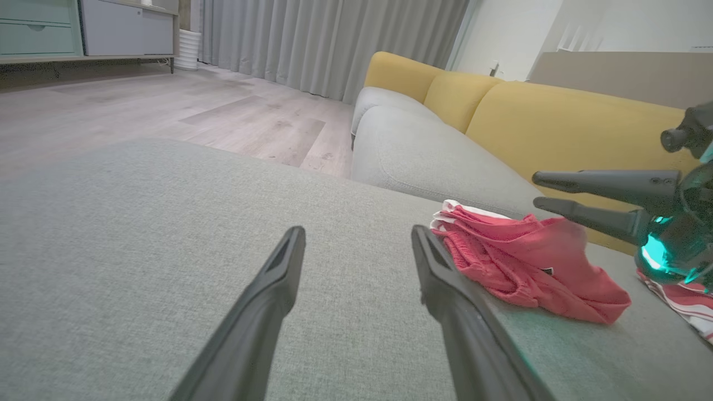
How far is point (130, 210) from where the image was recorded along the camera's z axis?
0.817 feet

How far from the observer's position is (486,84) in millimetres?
1600

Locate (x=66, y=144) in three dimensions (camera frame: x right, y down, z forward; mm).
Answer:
(-1136, -268, 1003)

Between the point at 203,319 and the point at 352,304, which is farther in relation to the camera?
the point at 352,304

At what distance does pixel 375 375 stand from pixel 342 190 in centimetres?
26.5

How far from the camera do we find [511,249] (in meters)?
0.26

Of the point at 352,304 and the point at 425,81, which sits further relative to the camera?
the point at 425,81

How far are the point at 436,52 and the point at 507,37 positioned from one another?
1.47 meters

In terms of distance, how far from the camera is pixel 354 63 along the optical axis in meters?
3.41

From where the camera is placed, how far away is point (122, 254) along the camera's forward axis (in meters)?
0.20

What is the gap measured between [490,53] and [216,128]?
7.403 feet

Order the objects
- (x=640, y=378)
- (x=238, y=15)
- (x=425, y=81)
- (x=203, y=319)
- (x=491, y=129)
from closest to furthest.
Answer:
(x=203, y=319) → (x=640, y=378) → (x=491, y=129) → (x=425, y=81) → (x=238, y=15)

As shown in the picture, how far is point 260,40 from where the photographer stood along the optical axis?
10.815 ft

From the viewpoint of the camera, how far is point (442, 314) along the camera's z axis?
0.258 feet

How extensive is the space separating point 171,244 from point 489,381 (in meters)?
0.25

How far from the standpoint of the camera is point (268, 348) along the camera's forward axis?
0.227 feet

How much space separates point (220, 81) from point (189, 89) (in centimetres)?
65.1

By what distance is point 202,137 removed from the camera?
1388 millimetres

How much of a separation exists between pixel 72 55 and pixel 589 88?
2.81m

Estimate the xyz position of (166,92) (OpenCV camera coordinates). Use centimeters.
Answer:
(-136.7, -86.4, 190.0)

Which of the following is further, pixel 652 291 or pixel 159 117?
pixel 159 117

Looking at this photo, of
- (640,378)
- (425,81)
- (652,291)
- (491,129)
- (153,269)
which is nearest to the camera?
(153,269)

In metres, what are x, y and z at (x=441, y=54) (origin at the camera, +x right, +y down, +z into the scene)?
(1.060, -1.991, 3.364)
